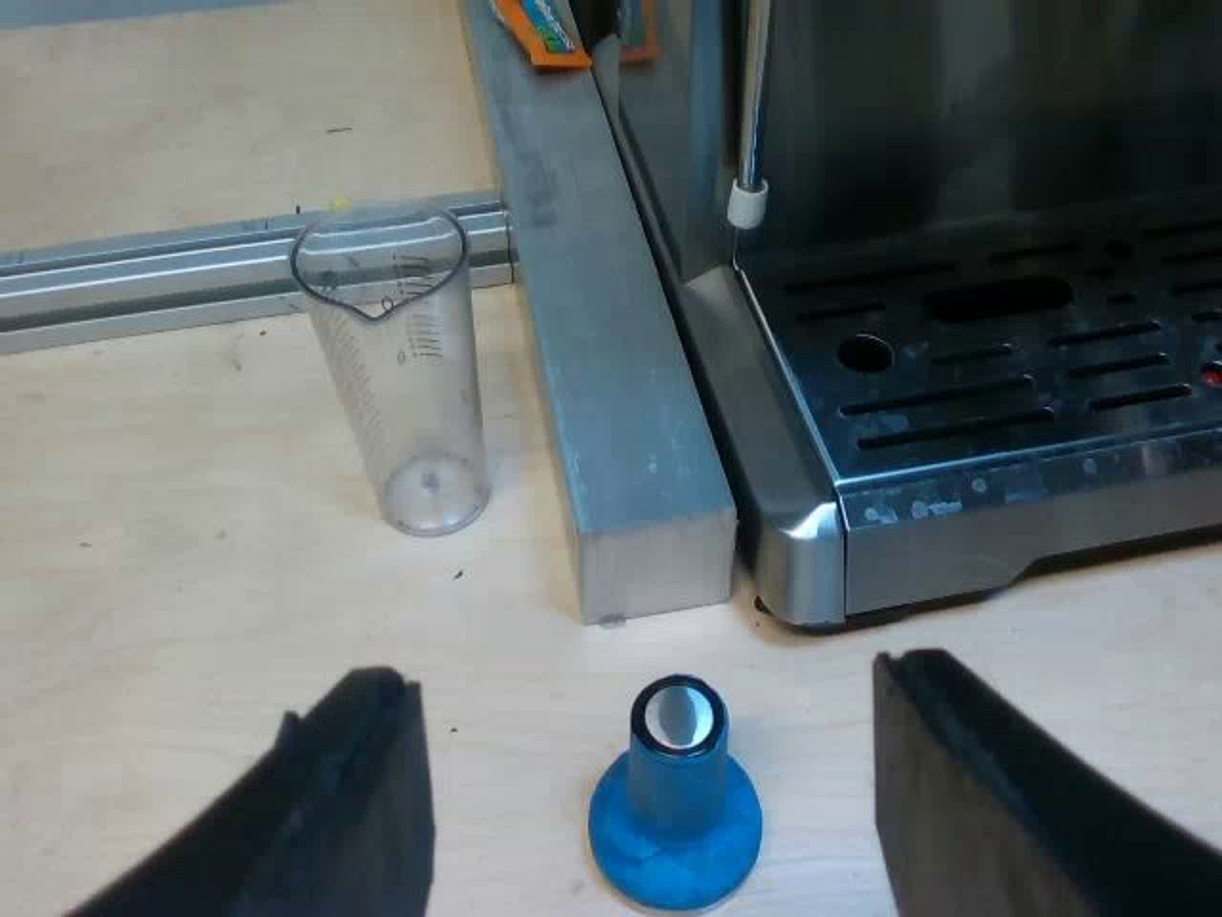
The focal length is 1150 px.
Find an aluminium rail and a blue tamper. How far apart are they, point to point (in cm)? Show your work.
Aluminium rail: pixel (172, 277), depth ≈ 47.1 cm
Blue tamper: pixel (674, 799), depth ≈ 30.0 cm
Difference across the image ≈ 25.6 cm
Depth difference = 47.1 − 30.0 = 17.1 cm
Total distance = √(difference across the image² + depth difference²) = √(25.6² + 17.1²) = 30.8 cm
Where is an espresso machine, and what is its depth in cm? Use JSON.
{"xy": [955, 363], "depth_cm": 39.2}
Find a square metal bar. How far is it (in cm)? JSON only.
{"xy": [611, 363], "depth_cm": 40.2}
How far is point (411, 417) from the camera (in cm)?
37.6
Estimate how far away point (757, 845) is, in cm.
33.1
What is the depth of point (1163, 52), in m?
0.404
